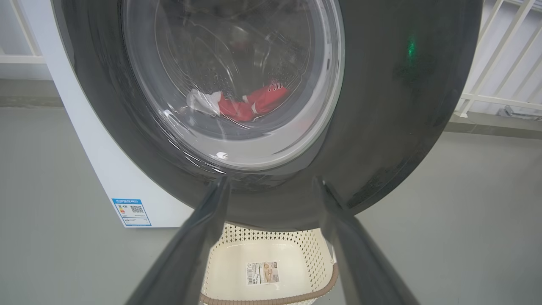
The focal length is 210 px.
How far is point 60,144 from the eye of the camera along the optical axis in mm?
768

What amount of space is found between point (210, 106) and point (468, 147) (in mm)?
1367

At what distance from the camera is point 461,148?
1061mm

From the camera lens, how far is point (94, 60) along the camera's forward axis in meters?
0.27

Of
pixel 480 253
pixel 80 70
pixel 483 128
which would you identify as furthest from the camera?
pixel 483 128

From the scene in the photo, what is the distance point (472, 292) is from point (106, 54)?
2.973 ft

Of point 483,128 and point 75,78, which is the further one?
point 483,128

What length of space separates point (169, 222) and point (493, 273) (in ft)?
2.87

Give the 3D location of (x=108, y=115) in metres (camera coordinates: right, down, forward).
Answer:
(-0.254, -0.052, 0.314)

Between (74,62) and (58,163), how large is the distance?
26.21 inches

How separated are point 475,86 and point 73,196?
6.712ft

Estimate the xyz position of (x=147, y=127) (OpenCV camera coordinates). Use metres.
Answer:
(-0.208, -0.036, 0.343)

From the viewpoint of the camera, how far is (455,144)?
3.589 feet

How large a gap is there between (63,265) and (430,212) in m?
1.05

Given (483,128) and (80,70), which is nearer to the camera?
(80,70)

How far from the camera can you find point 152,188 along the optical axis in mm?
450

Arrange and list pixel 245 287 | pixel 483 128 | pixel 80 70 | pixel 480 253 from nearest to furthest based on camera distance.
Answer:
1. pixel 80 70
2. pixel 245 287
3. pixel 480 253
4. pixel 483 128

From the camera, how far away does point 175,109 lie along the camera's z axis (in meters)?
0.39

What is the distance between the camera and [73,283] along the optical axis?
1.363ft

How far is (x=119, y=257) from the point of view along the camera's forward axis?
0.47m

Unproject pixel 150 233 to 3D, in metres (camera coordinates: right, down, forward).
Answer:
(-0.318, 0.222, 0.533)

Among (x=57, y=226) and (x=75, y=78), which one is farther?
(x=57, y=226)

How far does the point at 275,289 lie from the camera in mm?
448
